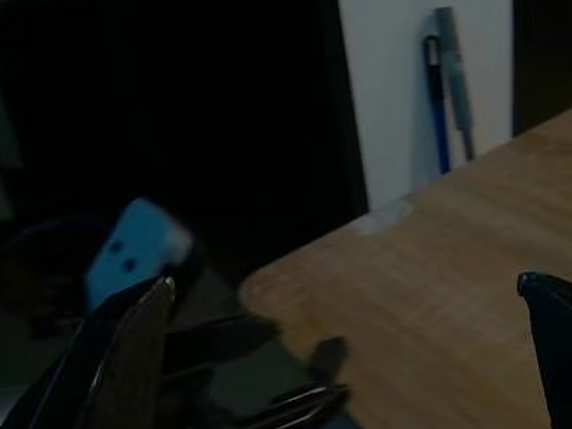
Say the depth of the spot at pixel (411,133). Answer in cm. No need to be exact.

Looks like 90 cm.

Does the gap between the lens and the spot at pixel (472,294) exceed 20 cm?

yep

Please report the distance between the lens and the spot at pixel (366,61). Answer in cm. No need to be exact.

Close to 83 cm.

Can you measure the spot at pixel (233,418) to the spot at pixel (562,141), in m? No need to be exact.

I get 0.44 m.

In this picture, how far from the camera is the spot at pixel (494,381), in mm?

It's 324 mm away.

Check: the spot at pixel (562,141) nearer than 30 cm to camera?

nope

